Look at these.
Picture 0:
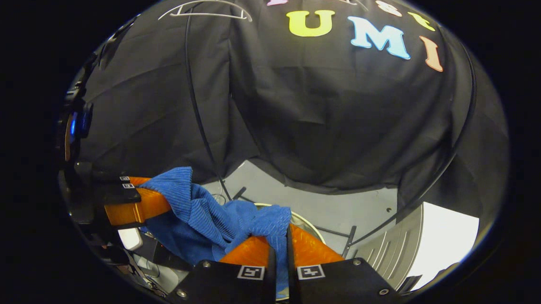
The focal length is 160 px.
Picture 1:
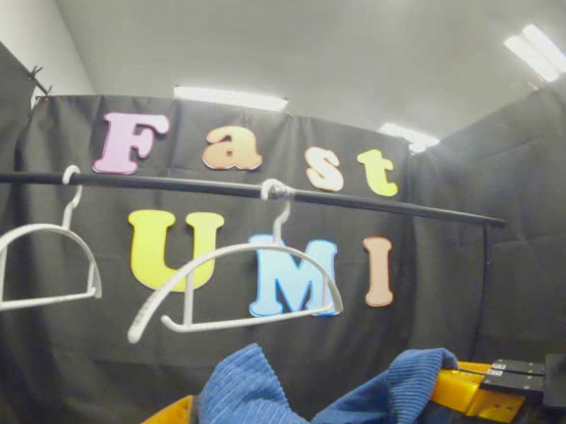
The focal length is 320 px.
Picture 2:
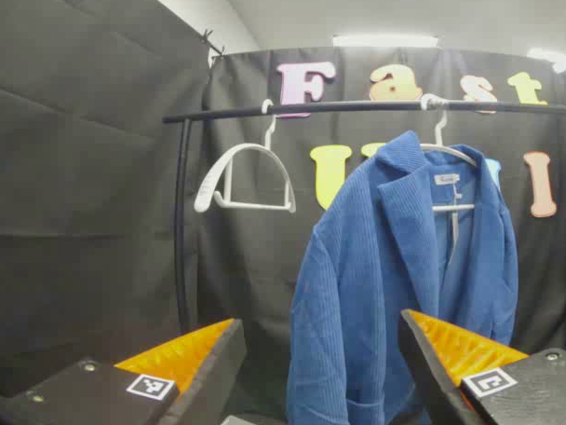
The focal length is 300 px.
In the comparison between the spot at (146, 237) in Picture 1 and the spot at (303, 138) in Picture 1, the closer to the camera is the spot at (146, 237) in Picture 1.
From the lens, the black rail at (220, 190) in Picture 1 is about 16.3 in away.
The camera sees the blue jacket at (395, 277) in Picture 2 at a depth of 13.2 in.
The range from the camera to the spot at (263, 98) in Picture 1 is 116.7 in.
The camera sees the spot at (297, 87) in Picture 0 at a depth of 29.4 in.
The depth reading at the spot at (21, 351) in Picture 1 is 25.9 in.
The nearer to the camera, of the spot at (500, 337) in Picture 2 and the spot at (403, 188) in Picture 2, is the spot at (403, 188) in Picture 2.
